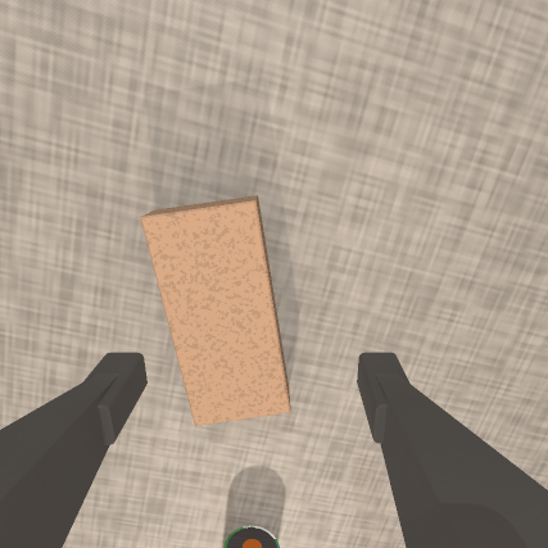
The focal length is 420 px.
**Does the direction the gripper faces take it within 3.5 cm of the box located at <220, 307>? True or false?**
true

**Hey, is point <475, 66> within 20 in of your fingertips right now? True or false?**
true

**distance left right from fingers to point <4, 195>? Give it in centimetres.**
11.5 cm left

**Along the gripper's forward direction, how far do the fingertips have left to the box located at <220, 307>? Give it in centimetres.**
about 6.3 cm

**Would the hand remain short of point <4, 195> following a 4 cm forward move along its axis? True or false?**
true

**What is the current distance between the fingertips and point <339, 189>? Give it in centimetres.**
about 10.5 cm

